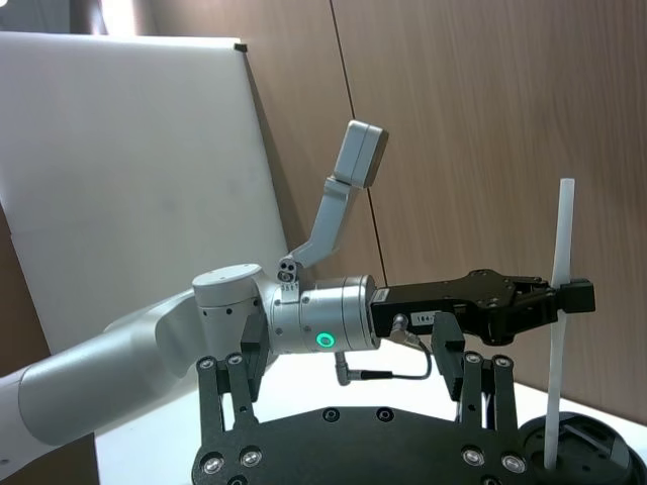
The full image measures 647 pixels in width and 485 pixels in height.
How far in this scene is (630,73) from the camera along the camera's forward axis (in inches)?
13.85

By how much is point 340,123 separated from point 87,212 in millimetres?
501

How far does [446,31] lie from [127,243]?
67.2cm

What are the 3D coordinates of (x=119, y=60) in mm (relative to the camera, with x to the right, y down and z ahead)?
(-396, -352, 758)

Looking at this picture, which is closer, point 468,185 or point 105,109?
point 468,185

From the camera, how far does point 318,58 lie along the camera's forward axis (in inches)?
27.19

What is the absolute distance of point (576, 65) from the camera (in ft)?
1.258

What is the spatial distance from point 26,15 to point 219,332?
4.713 ft

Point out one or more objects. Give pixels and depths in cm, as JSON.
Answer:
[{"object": "straw", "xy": [558, 323], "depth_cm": 26.0}, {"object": "cup", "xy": [581, 449], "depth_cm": 27.6}]

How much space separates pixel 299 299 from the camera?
0.294 m

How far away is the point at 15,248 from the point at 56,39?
0.377 m

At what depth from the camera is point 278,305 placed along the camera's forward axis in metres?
0.297

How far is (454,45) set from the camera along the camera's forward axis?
48.1 centimetres

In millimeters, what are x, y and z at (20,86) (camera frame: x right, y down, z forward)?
(-524, -269, 677)

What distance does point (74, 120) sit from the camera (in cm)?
72.3

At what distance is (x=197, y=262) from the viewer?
0.866 metres

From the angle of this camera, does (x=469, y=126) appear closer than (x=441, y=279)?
Yes
